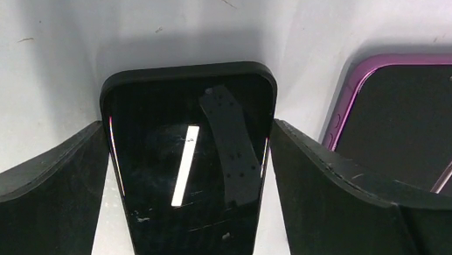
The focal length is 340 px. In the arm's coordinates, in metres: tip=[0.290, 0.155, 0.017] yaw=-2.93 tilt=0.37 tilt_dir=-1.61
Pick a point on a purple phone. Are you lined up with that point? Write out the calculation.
Purple phone: at (412, 113)
Spot straight below the gripper: (190, 128)
Error right in the picture ≈ 0.105 m
Error up in the picture ≈ -0.001 m
Picture right, in the arm's axes = (cos(yaw), sin(yaw)) = (cos(-2.93), sin(-2.93)) = (-0.978, -0.210)
Picture up, in the arm's axes = (-sin(yaw), cos(yaw)) = (0.210, -0.978)
Move = error right × picture right + error up × picture up = 0.105 × (-0.978, -0.210) + (-0.001) × (0.210, -0.978) = (-0.103, -0.021) m
Goal = tip + move = (0.290, 0.155) + (-0.103, -0.021) = (0.187, 0.134) m
Length of the move = √((-0.103)² + (-0.021)²) = 0.105 m
Lined up (within 0.02 m)? 0.105 ≥ 0.02, so no
